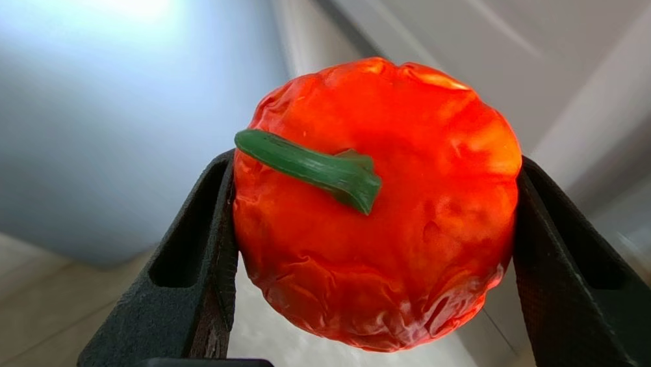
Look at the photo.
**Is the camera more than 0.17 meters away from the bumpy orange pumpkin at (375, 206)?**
Nope.

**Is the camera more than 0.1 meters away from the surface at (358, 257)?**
Nope.

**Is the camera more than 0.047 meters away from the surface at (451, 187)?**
Yep.

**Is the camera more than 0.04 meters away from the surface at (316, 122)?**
Yep.

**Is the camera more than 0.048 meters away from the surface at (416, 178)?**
Yep.

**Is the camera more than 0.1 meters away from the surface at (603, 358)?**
Nope.

